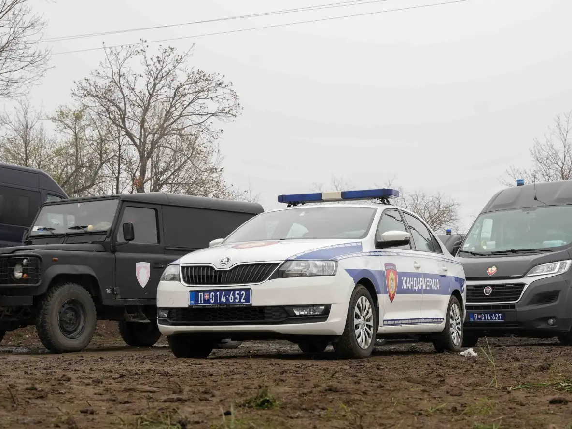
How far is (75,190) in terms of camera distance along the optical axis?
45841 mm

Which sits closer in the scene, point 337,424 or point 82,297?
point 337,424

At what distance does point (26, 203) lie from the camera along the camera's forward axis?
754 inches

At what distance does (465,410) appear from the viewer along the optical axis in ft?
17.5

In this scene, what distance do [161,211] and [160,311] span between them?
4458mm

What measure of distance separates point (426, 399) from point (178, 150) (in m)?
35.8

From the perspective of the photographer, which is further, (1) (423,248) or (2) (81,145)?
(2) (81,145)

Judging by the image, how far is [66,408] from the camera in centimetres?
528

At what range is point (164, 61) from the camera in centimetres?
4153

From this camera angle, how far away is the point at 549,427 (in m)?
4.80

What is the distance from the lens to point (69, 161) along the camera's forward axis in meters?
48.0

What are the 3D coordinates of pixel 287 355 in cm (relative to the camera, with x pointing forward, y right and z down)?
(1030, 2, 152)

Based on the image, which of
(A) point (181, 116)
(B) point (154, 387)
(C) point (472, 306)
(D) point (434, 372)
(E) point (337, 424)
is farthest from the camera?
(A) point (181, 116)

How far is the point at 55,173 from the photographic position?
48654 mm

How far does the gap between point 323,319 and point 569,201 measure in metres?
6.68

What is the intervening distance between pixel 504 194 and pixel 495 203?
0.88 feet

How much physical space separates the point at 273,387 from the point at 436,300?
537cm

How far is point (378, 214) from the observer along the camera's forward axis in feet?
34.8

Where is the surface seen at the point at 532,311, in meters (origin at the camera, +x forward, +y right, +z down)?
(13.21, 3.44, 1.35)

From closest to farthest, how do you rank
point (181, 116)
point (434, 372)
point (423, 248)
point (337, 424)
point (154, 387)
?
point (337, 424)
point (154, 387)
point (434, 372)
point (423, 248)
point (181, 116)

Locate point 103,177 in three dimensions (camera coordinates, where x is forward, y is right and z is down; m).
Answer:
(43.27, -8.18, -1.67)

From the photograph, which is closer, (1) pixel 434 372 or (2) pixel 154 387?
(2) pixel 154 387

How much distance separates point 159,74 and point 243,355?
3243 centimetres
